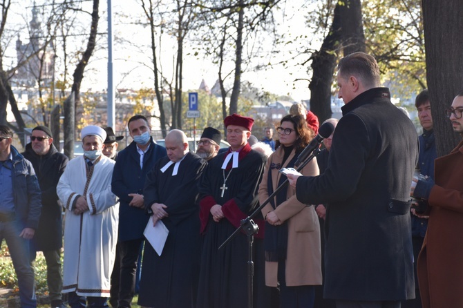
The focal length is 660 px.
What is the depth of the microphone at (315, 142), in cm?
436.3
